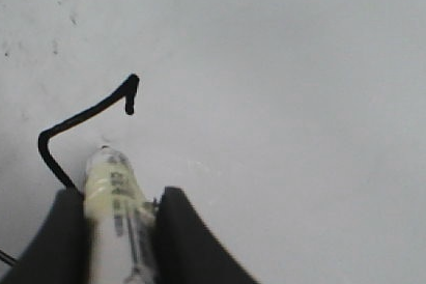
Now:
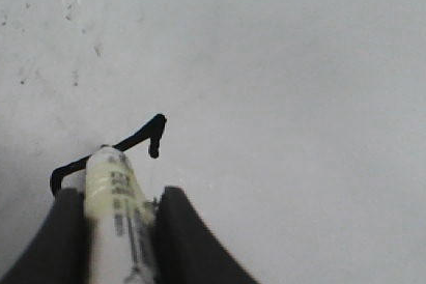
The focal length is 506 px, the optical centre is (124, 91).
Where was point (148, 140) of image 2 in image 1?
[124, 99]
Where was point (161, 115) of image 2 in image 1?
[134, 75]
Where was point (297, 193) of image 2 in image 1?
[261, 136]
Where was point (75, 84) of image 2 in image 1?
[54, 52]
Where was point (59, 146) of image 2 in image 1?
[44, 111]
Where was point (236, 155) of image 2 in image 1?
[205, 107]
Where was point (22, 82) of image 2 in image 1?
[6, 54]
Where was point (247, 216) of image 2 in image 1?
[216, 161]
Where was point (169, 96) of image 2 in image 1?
[140, 57]
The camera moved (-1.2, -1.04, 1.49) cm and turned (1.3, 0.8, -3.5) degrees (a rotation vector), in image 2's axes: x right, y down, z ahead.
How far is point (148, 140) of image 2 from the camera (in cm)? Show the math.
In image 1: (124, 99)
Lens distortion: small
Corrected for the turn = (124, 99) rotated by (-1.3, -0.8, 3.5) degrees = (116, 110)
Disparity in x = 116 − 148 = -32 px
Pixels from centre = 116 − 124 = -8 px
Depth = (focal length × move right − pixels from centre × move ahead) / disparity = (506 × (-1.2) − (-8) × 1.49) / (-32) = (-607.2 − (-11.92)) / (-32) = -595.28 / (-32) = 18.6 cm
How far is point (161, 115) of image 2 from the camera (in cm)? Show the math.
In image 1: (134, 75)
Lens distortion: small
Corrected for the turn = (134, 75) rotated by (-1.3, -0.8, 3.5) degrees = (128, 87)
Disparity in x = 128 − 161 = -33 px
Pixels from centre = 128 − 124 = 4 px
Depth = (focal length × move right − pixels from centre × move ahead) / disparity = (506 × (-1.2) − 4 × 1.49) / (-33) = (-607.2 − 5.96) / (-33) = -613.16 / (-33) = 18.6 cm
